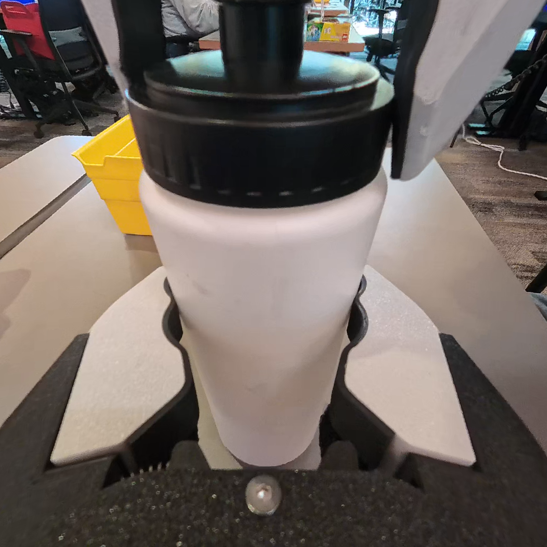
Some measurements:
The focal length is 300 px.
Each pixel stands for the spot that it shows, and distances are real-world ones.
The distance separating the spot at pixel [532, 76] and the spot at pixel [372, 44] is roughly 179 centimetres.
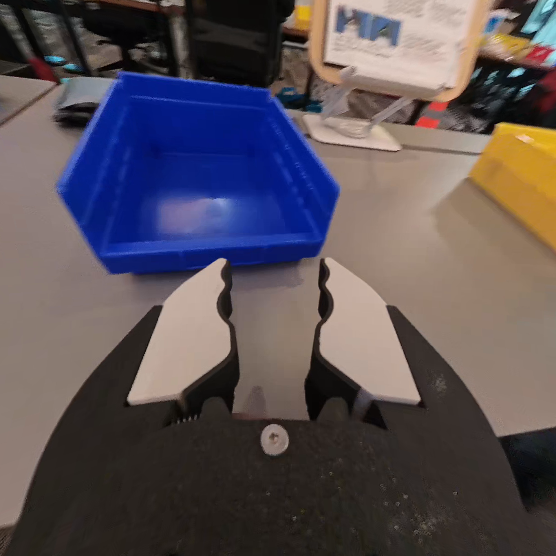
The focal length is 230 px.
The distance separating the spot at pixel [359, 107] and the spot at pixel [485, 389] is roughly 384 centimetres.
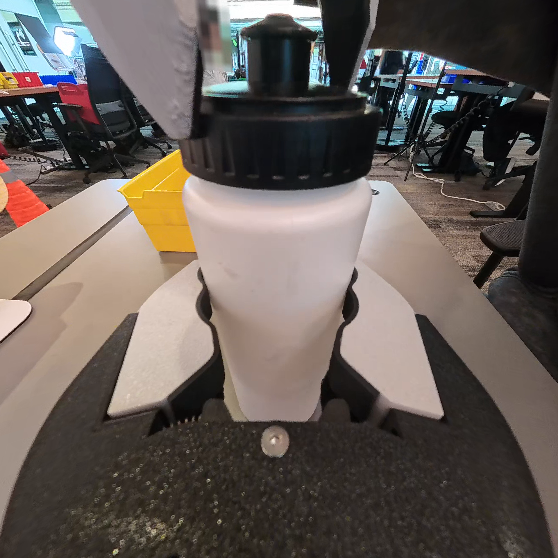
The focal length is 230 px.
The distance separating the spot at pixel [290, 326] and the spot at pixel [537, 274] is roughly 44 centimetres.
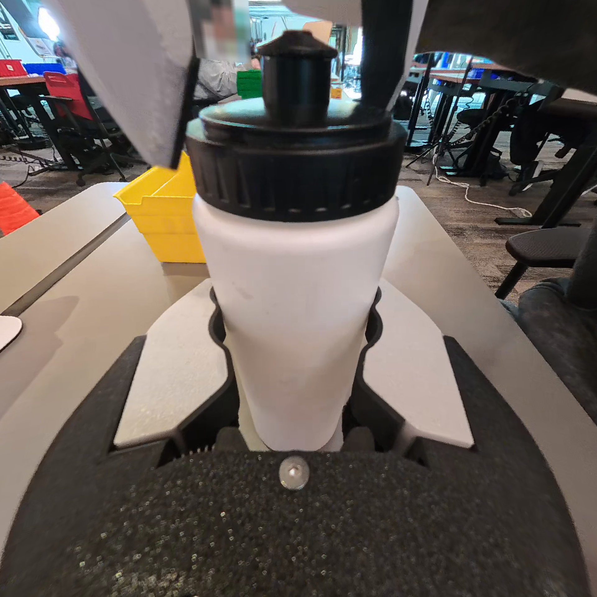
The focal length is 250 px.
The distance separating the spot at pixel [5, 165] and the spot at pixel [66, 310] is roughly 416 centimetres.
